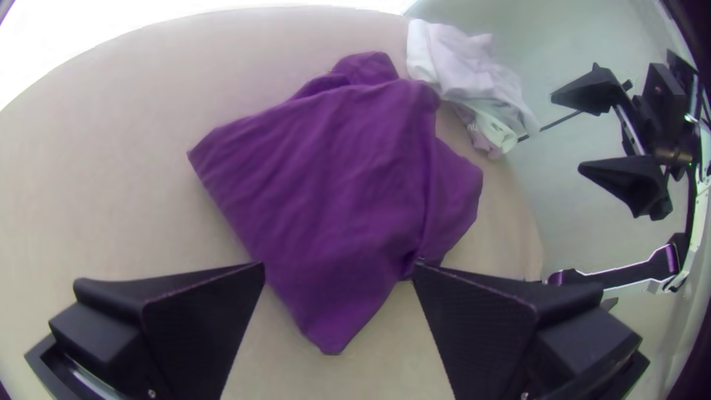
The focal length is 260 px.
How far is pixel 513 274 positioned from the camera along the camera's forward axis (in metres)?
0.41

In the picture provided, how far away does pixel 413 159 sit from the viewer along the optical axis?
7.93 inches

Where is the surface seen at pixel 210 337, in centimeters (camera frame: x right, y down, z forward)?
(-3.9, 4.0, 6.3)

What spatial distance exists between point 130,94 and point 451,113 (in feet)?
1.58

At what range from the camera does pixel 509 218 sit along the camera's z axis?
1.477ft

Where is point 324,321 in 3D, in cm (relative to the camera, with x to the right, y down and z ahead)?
(-0.9, 8.2, 16.6)

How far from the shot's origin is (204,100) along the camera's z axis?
196mm

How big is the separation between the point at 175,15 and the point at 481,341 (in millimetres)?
381

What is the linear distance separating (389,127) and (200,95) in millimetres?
172

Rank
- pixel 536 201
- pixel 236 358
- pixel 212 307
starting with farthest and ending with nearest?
pixel 536 201 → pixel 236 358 → pixel 212 307

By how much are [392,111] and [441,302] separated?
162mm

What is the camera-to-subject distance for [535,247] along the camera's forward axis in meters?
0.52

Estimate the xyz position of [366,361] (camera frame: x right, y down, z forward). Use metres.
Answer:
(0.028, 0.149, 0.211)

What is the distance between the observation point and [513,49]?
107.3 centimetres

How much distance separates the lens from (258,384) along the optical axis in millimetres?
158

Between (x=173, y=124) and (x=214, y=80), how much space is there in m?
0.06

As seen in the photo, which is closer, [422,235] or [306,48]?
[422,235]

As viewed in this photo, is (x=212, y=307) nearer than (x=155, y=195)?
Yes

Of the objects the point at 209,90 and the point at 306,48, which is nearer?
the point at 209,90

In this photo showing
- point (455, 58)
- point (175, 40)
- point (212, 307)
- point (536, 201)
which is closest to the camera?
point (212, 307)

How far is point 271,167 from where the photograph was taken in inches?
6.54

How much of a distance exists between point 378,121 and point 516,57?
64.91 inches

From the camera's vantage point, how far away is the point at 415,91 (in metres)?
0.22
